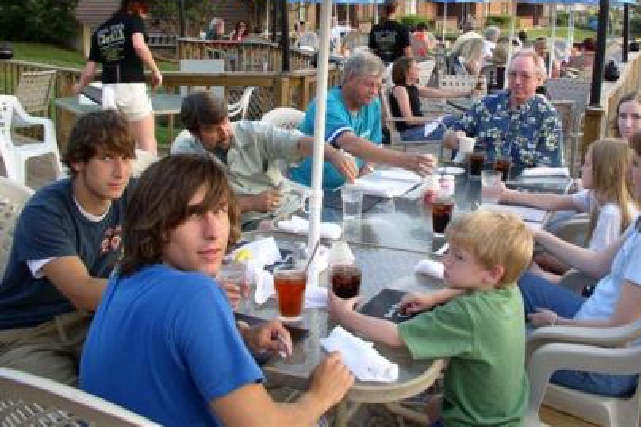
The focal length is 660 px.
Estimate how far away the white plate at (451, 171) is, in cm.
391.0
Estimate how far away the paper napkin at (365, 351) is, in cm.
166.8
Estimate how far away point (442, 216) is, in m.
2.746
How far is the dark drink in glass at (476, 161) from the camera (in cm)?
387.9
